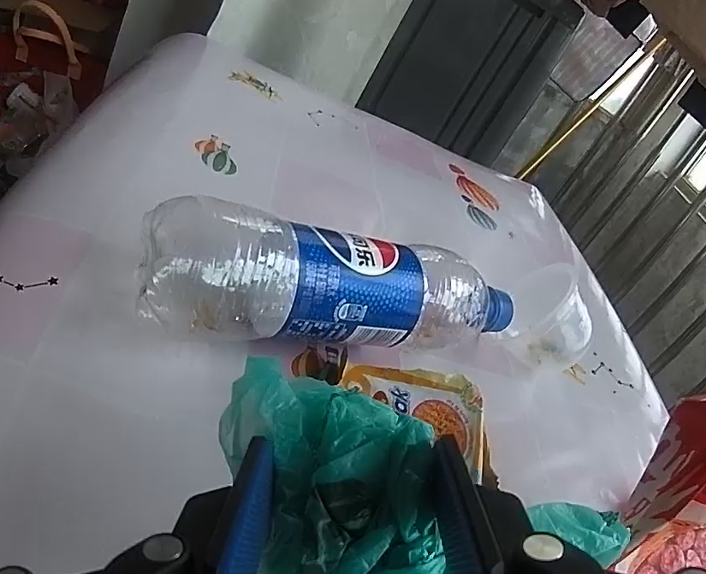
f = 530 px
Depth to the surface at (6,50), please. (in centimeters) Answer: 97 cm
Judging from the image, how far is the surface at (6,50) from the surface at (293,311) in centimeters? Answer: 123 cm
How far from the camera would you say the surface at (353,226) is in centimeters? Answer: 45 cm
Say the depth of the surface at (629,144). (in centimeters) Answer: 169 cm
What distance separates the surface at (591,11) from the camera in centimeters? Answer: 92 cm
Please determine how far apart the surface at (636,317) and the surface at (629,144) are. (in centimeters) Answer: 67 cm
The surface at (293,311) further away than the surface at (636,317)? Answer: no
